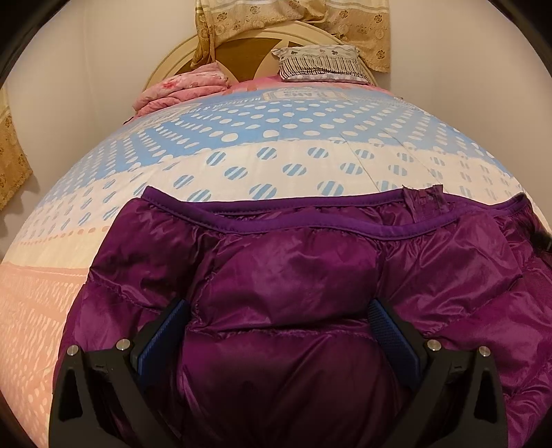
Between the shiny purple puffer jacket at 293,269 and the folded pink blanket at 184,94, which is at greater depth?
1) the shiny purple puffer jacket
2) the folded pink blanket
2
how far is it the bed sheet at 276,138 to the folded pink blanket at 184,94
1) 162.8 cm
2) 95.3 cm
2
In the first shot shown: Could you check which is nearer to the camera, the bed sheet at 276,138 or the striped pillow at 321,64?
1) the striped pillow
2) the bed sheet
2
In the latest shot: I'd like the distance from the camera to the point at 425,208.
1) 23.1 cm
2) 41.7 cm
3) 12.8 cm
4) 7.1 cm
3
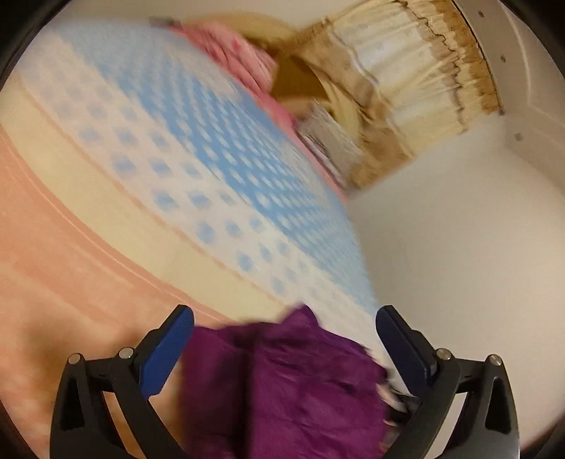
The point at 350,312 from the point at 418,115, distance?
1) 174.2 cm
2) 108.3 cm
1
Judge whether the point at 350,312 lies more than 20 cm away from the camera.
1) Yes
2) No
1
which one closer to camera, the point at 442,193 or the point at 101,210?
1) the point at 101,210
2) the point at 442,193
1
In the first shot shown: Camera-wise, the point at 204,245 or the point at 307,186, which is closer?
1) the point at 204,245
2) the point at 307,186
1
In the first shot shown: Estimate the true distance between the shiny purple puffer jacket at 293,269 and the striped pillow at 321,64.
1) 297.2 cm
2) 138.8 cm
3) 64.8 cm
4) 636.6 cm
2
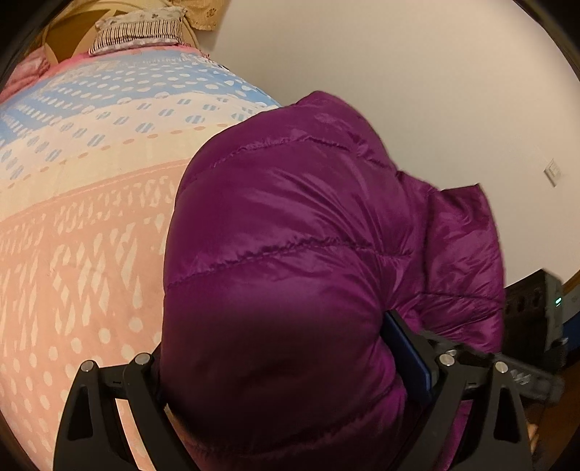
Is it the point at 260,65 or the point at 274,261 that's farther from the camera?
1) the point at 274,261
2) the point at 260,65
2
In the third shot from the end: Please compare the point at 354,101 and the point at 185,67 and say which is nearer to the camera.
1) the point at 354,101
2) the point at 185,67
1
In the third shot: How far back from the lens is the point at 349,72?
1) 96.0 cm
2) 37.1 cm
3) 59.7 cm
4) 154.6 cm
1
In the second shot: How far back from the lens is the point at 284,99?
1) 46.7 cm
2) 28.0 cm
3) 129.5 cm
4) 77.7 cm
3
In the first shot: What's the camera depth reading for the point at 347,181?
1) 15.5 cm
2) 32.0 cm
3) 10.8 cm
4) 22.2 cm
4
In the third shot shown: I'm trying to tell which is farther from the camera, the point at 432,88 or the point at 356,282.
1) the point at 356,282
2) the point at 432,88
2
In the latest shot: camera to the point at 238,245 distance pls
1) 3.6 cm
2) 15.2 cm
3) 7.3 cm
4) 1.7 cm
3
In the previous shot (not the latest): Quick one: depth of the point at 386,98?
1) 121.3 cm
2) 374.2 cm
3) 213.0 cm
1
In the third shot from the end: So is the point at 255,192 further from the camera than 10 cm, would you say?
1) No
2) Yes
2
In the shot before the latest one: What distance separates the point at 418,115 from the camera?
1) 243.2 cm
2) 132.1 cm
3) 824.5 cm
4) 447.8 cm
2
